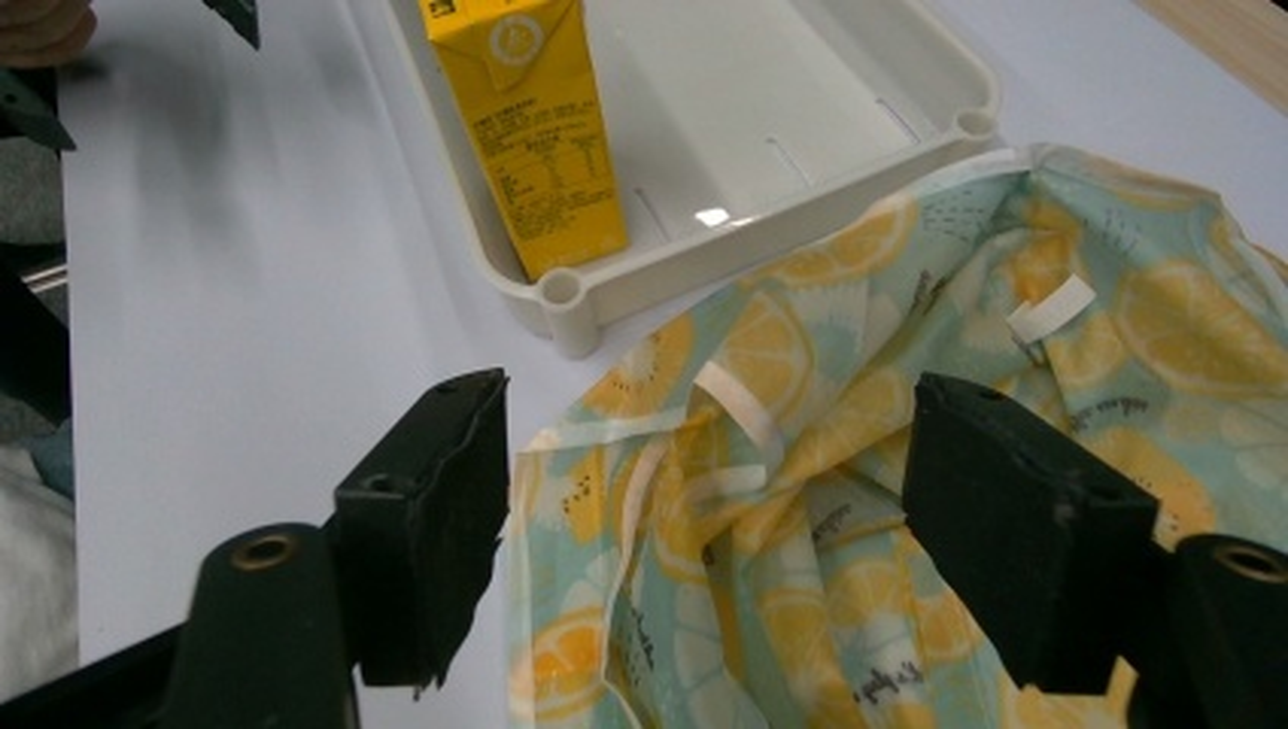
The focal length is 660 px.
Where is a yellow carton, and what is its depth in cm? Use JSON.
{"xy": [511, 47], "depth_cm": 17.8}
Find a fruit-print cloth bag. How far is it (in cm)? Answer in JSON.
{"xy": [730, 599], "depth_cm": 15.9}
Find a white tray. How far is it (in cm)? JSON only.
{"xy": [788, 107], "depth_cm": 30.2}
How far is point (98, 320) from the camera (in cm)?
27.9
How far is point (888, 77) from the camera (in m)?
0.304
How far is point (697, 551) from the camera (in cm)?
15.4
